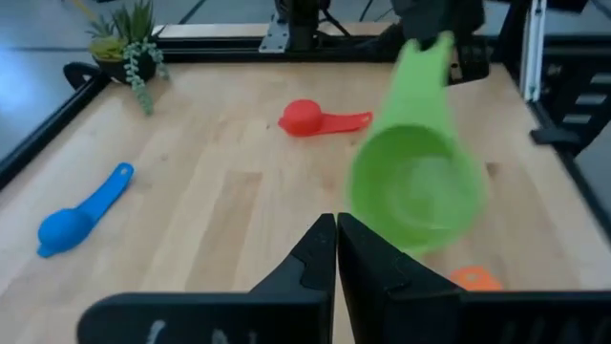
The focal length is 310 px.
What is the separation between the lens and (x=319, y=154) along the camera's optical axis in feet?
1.376

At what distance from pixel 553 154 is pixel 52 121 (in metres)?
0.727

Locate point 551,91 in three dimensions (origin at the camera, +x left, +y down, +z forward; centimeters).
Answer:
(-45.4, -15.6, 57.0)

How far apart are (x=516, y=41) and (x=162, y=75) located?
627 millimetres

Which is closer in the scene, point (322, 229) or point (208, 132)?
point (322, 229)

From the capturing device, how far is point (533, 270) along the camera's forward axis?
0.293 meters

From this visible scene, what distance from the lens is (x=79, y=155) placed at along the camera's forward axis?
450mm

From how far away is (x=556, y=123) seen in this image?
1.975 feet

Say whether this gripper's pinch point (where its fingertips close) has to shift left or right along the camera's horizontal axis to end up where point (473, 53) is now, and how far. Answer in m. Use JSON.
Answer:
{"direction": "right", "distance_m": 0.138}

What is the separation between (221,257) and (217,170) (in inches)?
5.15

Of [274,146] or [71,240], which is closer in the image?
[71,240]

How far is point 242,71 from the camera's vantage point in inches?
22.91

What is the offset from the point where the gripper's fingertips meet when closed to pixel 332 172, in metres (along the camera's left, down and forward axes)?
(-0.021, -0.022, 0.287)

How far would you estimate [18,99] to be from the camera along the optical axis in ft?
7.091

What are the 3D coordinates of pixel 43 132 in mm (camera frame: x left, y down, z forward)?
(403, -65, 466)

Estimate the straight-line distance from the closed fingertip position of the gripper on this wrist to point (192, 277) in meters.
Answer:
0.253

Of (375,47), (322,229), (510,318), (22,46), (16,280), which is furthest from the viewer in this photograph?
(22,46)

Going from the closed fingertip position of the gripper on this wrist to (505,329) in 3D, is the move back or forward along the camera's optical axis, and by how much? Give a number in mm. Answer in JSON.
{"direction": "back", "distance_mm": 74}

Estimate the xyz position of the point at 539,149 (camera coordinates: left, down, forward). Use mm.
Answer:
(-305, -34, 402)

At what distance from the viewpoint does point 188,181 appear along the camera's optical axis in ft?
1.316

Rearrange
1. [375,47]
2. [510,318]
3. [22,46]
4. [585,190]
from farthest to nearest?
[22,46], [375,47], [585,190], [510,318]

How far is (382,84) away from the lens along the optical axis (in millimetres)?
525

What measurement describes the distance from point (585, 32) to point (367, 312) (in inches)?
30.12

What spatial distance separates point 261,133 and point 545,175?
37.3 centimetres

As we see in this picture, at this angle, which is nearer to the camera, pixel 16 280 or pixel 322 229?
pixel 322 229

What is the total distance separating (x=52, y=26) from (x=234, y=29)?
3565 millimetres

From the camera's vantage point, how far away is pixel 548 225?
0.326 metres
